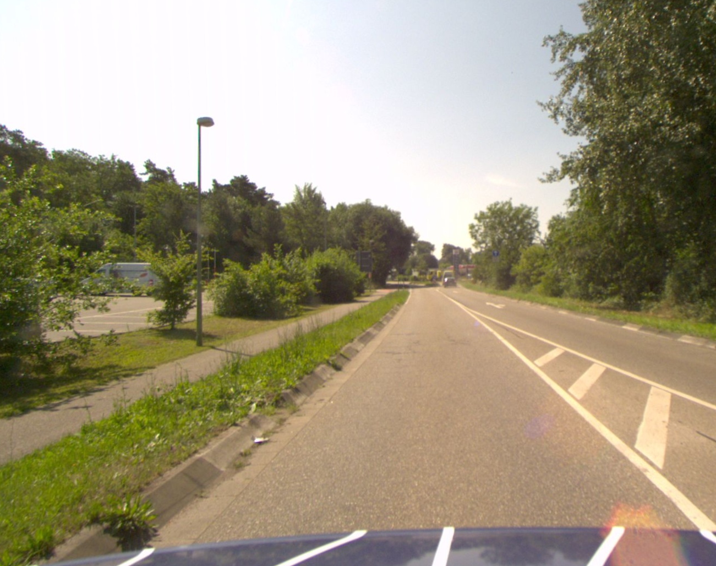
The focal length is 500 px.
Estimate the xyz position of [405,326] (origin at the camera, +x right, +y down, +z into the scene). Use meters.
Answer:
(1.75, 1.48, 16.82)

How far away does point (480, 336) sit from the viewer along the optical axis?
43.5 feet

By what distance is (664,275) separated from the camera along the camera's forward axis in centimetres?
1903

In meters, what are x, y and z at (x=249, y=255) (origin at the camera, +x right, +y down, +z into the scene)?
(-13.84, -3.73, 72.92)

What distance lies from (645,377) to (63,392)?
10.1 metres

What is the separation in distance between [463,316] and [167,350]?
10.7 metres

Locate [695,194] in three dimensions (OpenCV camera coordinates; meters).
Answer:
(15.26, -3.98, 20.06)

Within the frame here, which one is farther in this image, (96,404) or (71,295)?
(71,295)

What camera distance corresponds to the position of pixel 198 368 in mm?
11432

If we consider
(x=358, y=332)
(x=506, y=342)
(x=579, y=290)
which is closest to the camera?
(x=506, y=342)

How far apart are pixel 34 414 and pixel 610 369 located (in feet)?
29.0

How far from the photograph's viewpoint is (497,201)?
56.2 metres

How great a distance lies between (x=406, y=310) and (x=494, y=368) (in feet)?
53.0

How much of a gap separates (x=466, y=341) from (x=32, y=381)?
9.06 m

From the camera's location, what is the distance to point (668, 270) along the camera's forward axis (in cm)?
1939

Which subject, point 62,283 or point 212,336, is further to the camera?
point 212,336

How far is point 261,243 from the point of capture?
7409 cm

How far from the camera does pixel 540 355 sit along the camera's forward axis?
9.62 m

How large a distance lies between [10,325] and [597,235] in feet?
66.8

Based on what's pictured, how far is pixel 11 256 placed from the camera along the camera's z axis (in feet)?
33.1

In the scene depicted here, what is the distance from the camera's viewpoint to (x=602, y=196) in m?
19.9

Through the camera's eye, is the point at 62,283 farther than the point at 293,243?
No

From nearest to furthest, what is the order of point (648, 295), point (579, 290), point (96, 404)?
point (96, 404) < point (648, 295) < point (579, 290)
